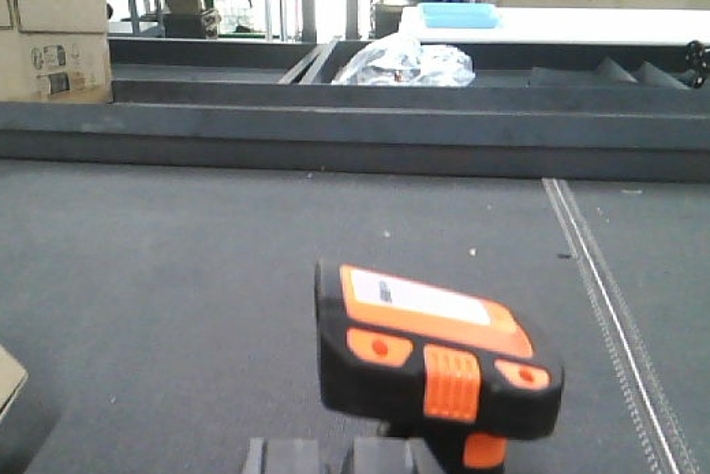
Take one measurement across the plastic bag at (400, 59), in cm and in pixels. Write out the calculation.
Physical size ≈ 27.7 cm
Edge pixels: (351, 59), (470, 59)
Size in pixels = 470 - 351 = 119 px
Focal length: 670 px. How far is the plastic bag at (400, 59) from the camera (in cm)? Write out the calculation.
Distance from the camera = focal length * physical size / size in pixels = 670 * 27.7 / 119 = 156.0 cm
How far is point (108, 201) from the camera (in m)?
0.801
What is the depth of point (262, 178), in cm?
85.8
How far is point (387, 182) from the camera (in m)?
0.837
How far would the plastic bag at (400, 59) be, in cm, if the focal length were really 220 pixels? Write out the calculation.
Distance from the camera = focal length * physical size / size in pixels = 220 * 27.7 / 119 = 51.2 cm
